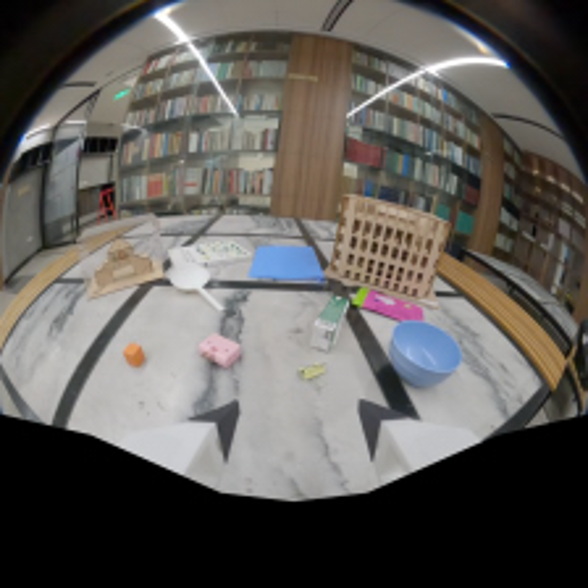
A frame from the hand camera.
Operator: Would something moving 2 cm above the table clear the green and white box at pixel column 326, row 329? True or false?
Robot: False.
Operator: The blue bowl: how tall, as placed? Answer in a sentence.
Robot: It's 7.2 cm tall.
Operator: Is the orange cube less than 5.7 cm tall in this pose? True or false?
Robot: True.
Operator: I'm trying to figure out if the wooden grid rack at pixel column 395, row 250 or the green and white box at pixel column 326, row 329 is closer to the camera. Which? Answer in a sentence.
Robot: The green and white box is closer.
